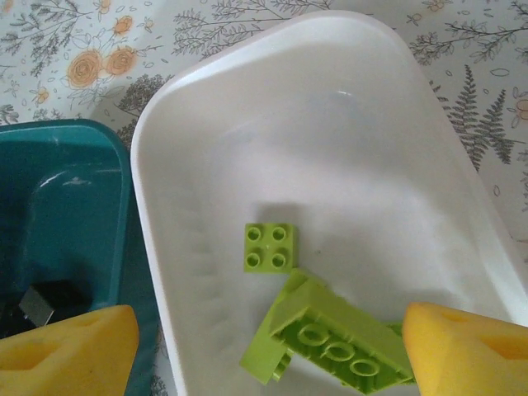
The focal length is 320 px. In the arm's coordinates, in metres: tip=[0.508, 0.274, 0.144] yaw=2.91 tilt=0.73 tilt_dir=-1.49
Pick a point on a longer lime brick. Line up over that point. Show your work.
Longer lime brick: pixel (330, 342)
Going straight down, the gripper lands at: (303, 305)
Gap right in the picture ≈ 0.010 m
Gap up in the picture ≈ -0.017 m
Picture right, in the arm's axes = (cos(yaw), sin(yaw)) = (cos(2.91), sin(2.91)) = (-0.973, 0.230)
Picture up, in the arm's axes = (-sin(yaw), cos(yaw)) = (-0.230, -0.973)
Move = gap right × picture right + gap up × picture up = 0.010 × (-0.973, 0.230) + (-0.017) × (-0.230, -0.973) = (-0.006, 0.019) m
New position = tip + move = (0.508, 0.274) + (-0.006, 0.019) = (0.502, 0.293) m
Length of the move = √((-0.006)² + 0.019²) = 0.01992 m
Already lined up (within 0.02 m)? 0.01992 < 0.02, so yes
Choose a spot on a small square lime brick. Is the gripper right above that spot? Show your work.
Small square lime brick: pixel (269, 247)
Going straight down, the gripper lands at: (303, 305)
Gap right in the picture ≈ -0.027 m
Gap up in the picture ≈ 0.033 m
Picture right, in the arm's axes = (cos(yaw), sin(yaw)) = (cos(2.91), sin(2.91)) = (-0.973, 0.230)
Picture up, in the arm's axes = (-sin(yaw), cos(yaw)) = (-0.230, -0.973)
Move = gap right × picture right + gap up × picture up = -0.027 × (-0.973, 0.230) + 0.033 × (-0.230, -0.973) = (0.019, -0.038) m
New position = tip + move = (0.508, 0.274) + (0.019, -0.038) = (0.527, 0.236) m
Length of the move = √(0.019² + (-0.038)²) = 0.042 m
Lined up (within 0.02 m)? 0.042 ≥ 0.02, so no
